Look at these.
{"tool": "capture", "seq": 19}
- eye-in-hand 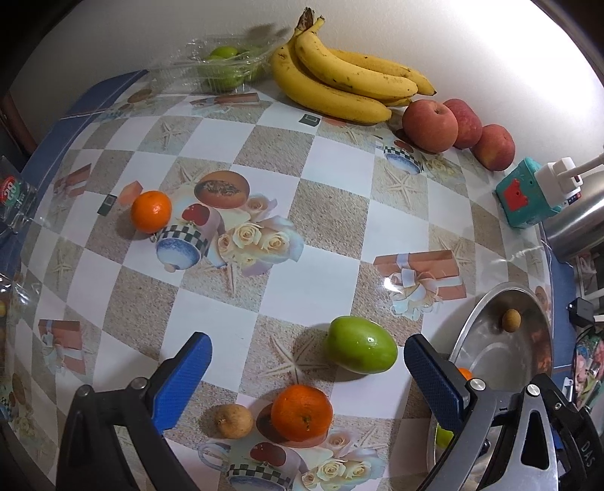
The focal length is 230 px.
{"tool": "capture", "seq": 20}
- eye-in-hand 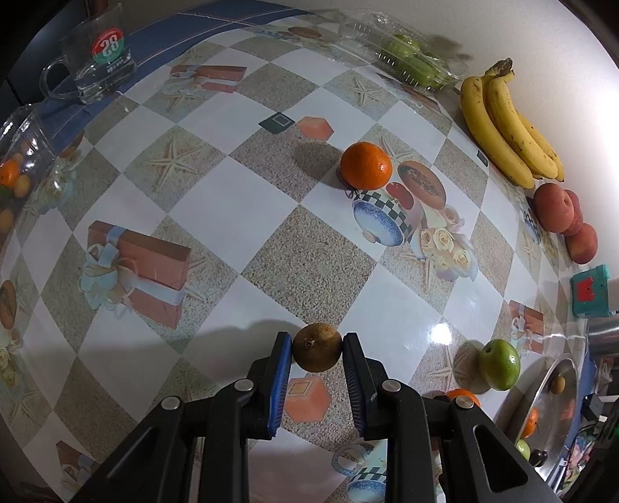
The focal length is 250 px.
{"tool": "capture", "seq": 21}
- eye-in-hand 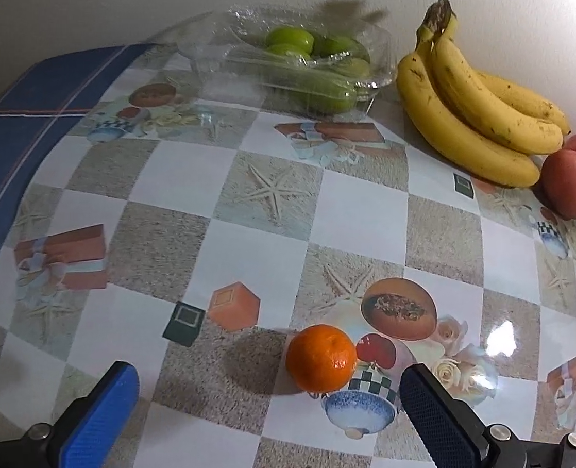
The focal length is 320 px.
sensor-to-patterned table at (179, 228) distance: 0.20 m
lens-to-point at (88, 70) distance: 0.32 m
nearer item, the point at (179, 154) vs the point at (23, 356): The point at (23, 356)
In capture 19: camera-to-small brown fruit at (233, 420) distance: 0.12 m
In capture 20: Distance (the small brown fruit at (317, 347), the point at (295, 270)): 0.05 m
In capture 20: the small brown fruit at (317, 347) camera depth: 0.11 m
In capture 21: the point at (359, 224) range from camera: 0.21 m
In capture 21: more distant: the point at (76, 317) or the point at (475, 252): The point at (475, 252)
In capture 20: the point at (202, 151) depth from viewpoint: 0.16 m
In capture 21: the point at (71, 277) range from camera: 0.18 m
